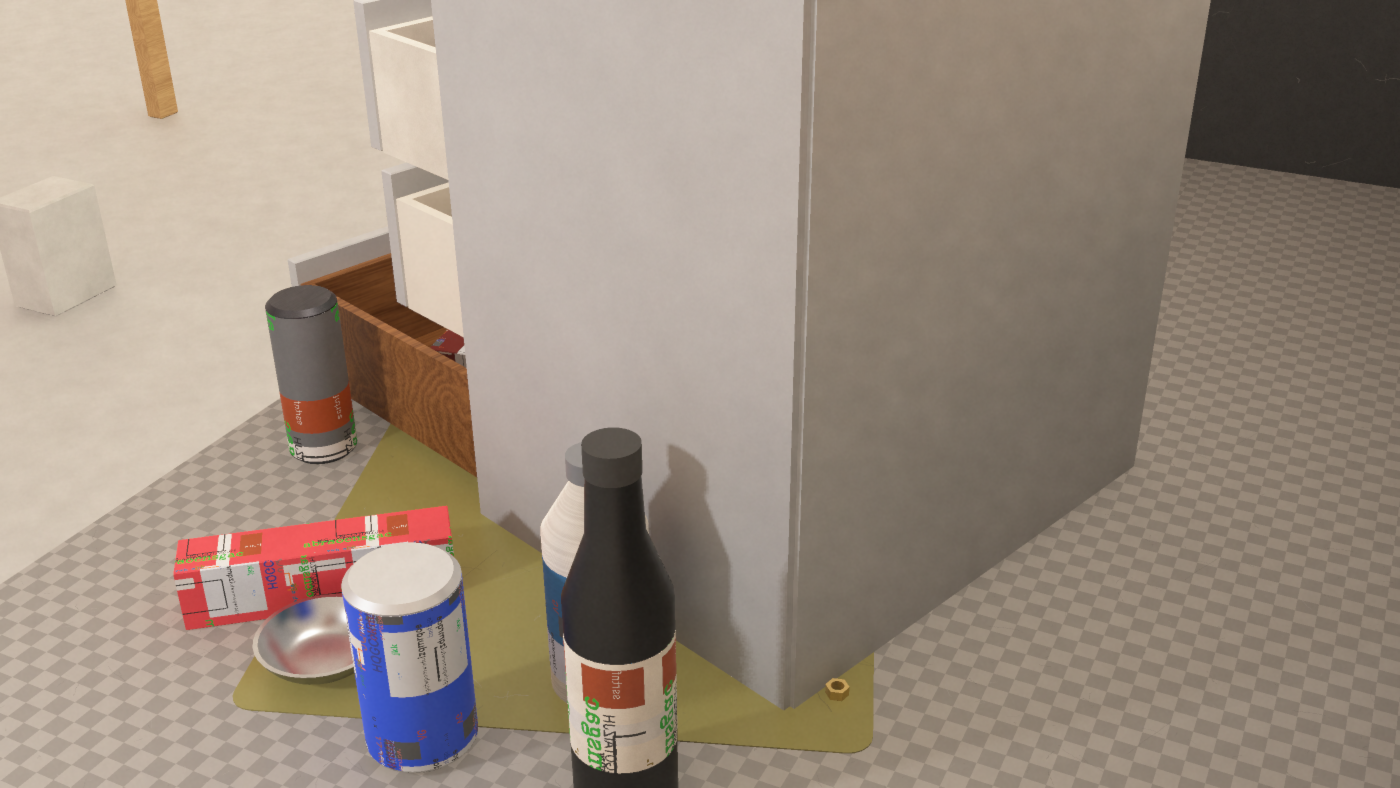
Of the box @ (288, 563) and the can @ (411, 656), which lies nearer to the camera?
The can.

Compute the depth of the bottle @ (619, 630) in camera coordinates. (in centimeters)
73.7 centimeters.

Taking depth into account, what's the distance between the bottle @ (619, 630) and the box @ (288, 563) (centimeters)?
31.2 centimeters.

Find the depth of the point at (560, 77). (in centimeters)
82.4 centimeters.

Give an estimate of the distance between the point at (560, 77) and the can @ (411, 656). (in centimeters)
33.5 centimeters.

hey which is further back, the point at (488, 455) or the point at (664, 199)
The point at (488, 455).

